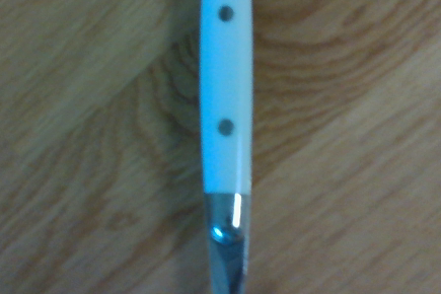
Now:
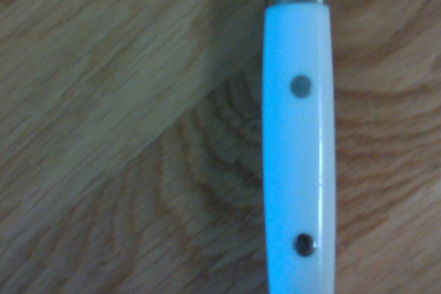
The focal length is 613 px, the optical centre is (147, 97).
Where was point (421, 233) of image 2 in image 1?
[335, 151]
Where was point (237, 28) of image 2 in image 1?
out of view
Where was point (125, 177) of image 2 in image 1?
[109, 108]
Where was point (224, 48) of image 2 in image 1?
[187, 10]
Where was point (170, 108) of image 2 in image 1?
[145, 56]
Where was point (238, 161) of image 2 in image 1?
[195, 96]
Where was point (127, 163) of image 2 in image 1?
[111, 97]
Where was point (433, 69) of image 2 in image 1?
[348, 25]
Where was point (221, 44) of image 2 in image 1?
[184, 7]
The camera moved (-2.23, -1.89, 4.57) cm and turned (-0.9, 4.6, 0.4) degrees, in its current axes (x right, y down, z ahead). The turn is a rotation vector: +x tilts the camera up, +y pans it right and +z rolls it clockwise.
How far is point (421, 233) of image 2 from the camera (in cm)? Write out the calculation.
In image 1: (335, 151)
Lens distortion: small
With the camera's turn undone = (335, 151) rotated by (0.9, -4.6, -0.4) degrees = (282, 139)
Disparity in x = 282 - 421 = -139 px
Pixels from centre = 282 - 147 = 135 px
Depth = (focal length * move right - pixels from centre * move ahead) / disparity = (613 * (-2.23) - 135 * 4.57) / (-139) = (-1366.99 - 616.95) / (-139) = -1983.94 / (-139) = 14.3 cm
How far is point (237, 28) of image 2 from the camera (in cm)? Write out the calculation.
In image 1: out of view, so can't triangulate
Estimated depth ~ 15.1 cm
